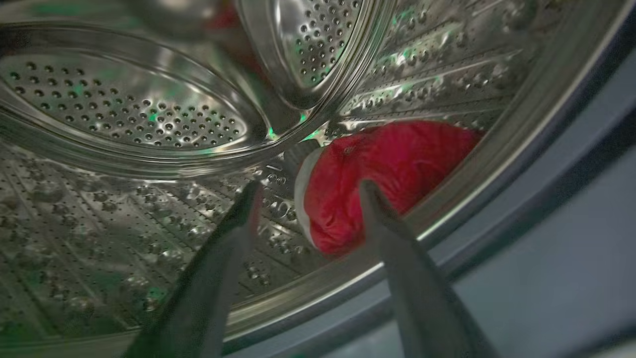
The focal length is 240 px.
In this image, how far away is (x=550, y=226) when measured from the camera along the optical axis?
0.121 meters

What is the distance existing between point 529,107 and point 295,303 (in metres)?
0.200

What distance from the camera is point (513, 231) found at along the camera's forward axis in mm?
137

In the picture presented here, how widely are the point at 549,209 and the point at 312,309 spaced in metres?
0.159

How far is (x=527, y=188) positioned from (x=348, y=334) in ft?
0.474

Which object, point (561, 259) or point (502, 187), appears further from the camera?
point (502, 187)

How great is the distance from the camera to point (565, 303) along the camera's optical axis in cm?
11.1

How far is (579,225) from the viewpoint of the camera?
0.362 ft

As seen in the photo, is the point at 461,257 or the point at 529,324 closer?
the point at 529,324

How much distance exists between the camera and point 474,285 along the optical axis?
14.3cm

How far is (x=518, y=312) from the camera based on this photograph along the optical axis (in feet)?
0.408

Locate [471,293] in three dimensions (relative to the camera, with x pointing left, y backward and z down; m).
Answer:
(-0.094, -0.143, 0.073)

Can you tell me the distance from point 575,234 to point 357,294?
0.131 meters

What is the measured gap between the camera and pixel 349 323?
0.555ft

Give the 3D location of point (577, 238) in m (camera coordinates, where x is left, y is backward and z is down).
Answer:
(-0.127, -0.110, 0.032)

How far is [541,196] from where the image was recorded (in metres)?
0.127

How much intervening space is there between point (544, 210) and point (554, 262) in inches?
1.04

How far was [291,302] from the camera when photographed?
18.2 centimetres

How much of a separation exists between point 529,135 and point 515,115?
0.065 ft

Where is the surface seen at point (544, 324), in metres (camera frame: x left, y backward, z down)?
(-0.117, -0.116, 0.077)
